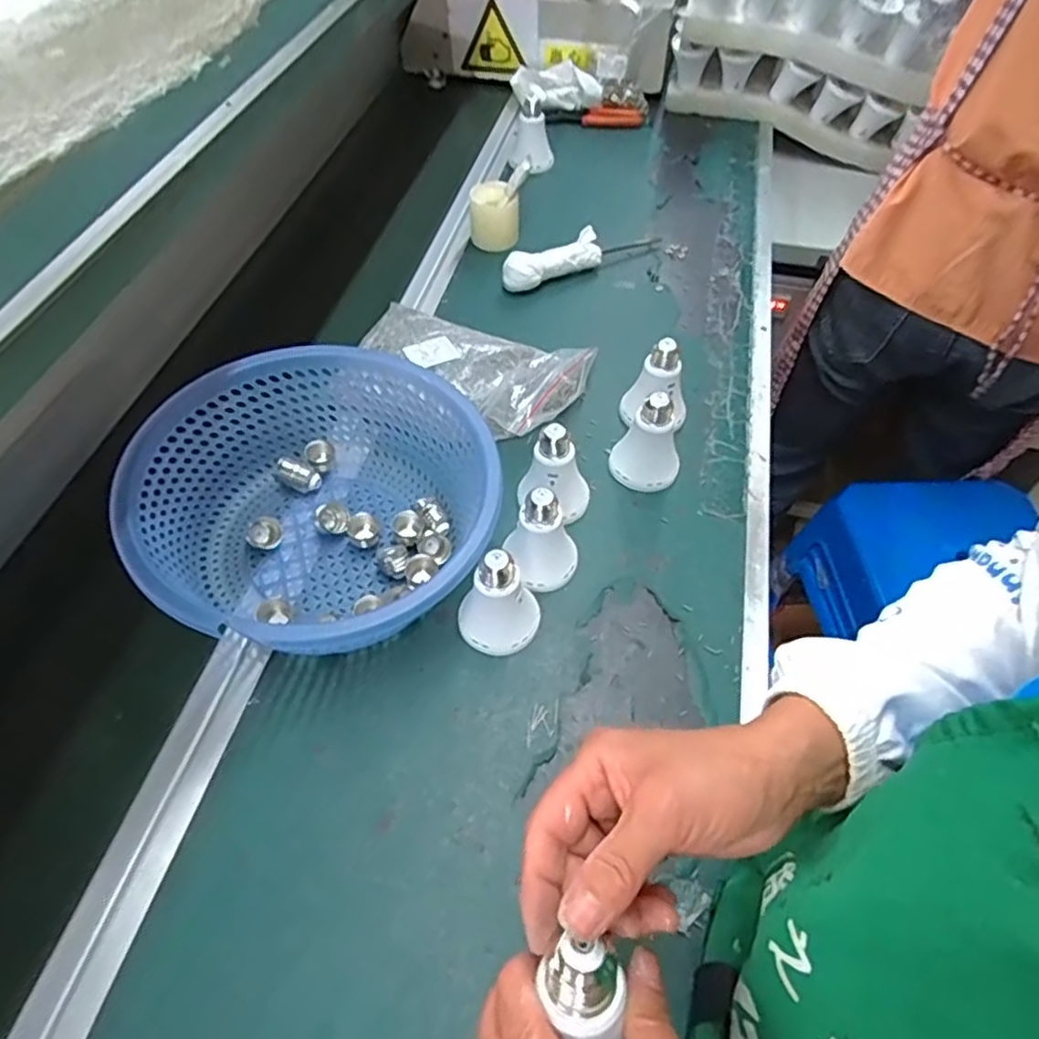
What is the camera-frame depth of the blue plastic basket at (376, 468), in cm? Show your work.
Opposite edges: (109, 500), (502, 500)
Physical span across the view ~ 31.9 cm
Span in pixels = 502 - 109 = 393 px
Focal length ~ 690 px
Distance from the camera = focal length * physical span / span in pixels = 690 * 31.9 / 393 = 56.0 cm
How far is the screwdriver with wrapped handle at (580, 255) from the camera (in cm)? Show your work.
Opposite edges: (505, 290), (659, 240)
Physical span across the view ~ 19.8 cm
Span in pixels = sqrt((659 - 505)**2 + (290 - 240)**2) = 162 px
Distance from the camera = focal length * physical span / span in pixels = 690 * 19.8 / 162 = 84.3 cm
